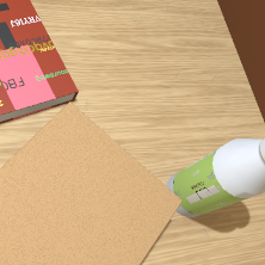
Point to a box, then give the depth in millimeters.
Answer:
(62, 222), 268 millimeters

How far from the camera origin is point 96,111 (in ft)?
1.307

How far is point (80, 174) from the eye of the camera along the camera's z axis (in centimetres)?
29.6

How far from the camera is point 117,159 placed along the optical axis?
0.321 m

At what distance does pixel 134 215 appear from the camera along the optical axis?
302 millimetres

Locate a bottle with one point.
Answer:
[234,172]

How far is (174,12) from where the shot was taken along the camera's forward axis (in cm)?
53.7

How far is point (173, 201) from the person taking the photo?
32.8cm

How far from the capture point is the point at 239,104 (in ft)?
1.665

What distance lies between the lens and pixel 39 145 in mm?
292
